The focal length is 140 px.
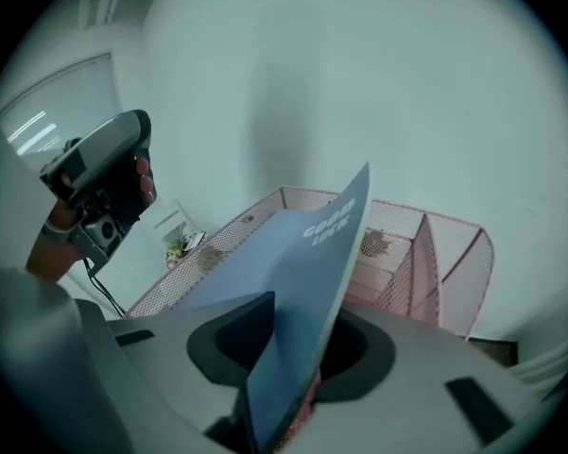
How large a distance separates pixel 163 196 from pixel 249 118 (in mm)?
1040

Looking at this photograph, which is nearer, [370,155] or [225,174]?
[370,155]

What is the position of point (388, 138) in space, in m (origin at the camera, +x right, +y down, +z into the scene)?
(0.263, -0.225, 0.275)

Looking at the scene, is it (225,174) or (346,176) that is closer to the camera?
(346,176)

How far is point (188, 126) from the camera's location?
58.9cm

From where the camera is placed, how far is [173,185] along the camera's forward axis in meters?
0.98

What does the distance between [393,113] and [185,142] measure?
3.126 feet

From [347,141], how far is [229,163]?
0.49 m

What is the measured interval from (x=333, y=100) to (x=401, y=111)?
173 millimetres

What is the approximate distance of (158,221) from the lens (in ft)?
3.09

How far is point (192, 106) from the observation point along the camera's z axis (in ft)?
1.66

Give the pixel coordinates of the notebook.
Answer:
(308, 261)

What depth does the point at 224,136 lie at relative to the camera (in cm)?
52.5

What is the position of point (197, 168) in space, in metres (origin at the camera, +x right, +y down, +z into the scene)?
(-0.490, -0.331, 0.714)

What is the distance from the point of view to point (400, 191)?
0.33 m

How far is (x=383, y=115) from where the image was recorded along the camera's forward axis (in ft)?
0.82

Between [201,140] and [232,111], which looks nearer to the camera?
[232,111]

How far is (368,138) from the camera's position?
30.4cm
